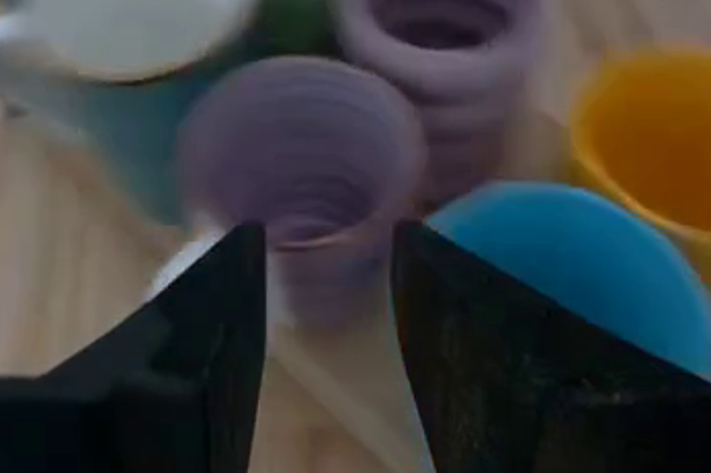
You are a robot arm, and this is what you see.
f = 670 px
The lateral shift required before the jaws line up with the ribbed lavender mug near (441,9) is sixty-four millimetres right.
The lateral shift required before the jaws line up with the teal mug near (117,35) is seventy-two millimetres left.
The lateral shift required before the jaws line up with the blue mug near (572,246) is ninety-two millimetres right.
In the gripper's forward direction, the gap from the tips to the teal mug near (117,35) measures one hundred fifty-three millimetres.
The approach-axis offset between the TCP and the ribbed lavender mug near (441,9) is two hundred thirteen millimetres.
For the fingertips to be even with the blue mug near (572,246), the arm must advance one hundred eight millimetres.
